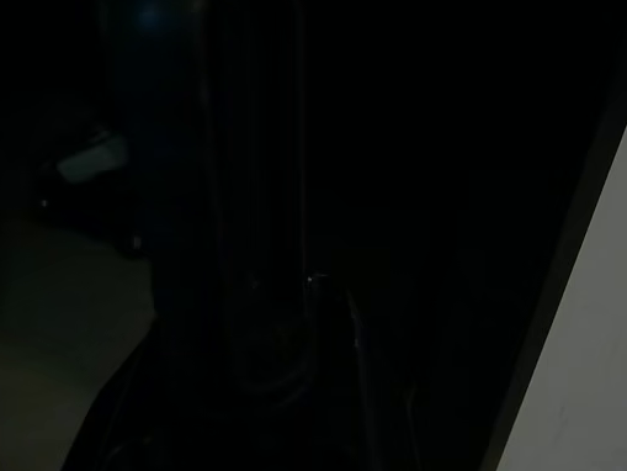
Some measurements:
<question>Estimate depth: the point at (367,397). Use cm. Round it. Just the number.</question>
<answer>7</answer>
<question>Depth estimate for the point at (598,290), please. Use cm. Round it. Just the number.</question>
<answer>53</answer>
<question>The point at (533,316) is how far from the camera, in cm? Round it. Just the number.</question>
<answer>51</answer>
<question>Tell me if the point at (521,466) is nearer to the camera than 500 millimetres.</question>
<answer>no</answer>
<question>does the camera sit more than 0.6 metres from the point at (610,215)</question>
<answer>no</answer>
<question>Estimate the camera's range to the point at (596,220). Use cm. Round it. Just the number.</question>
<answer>46</answer>
